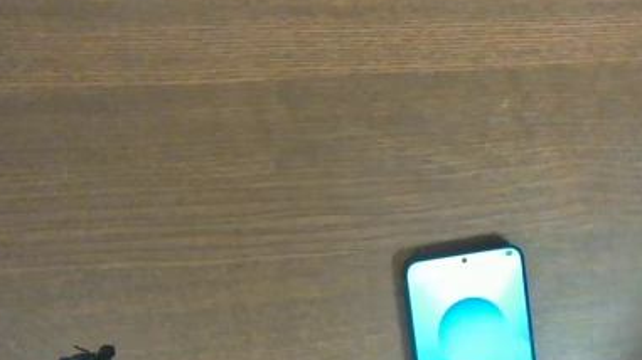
> Need depth of the surface at <10, 96> from the camera. (in cm) Round it. Return JSON.
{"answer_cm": 32}
> does the surface at <172, 243> sit further than 80 centimetres away from the lens
Return JSON.
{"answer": false}
> Range to the surface at <290, 335>, in cm? Round it. Return JSON.
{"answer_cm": 32}
> Is the surface at <24, 37> nearer than 10 centimetres to the camera or not? Return JSON.
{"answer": false}
> Distance of the surface at <393, 303> from the lens, in cm? Round it. Return JSON.
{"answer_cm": 33}
> The surface at <393, 303> and the surface at <24, 37>: distance, in cm? Round it. Return JSON.
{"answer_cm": 26}
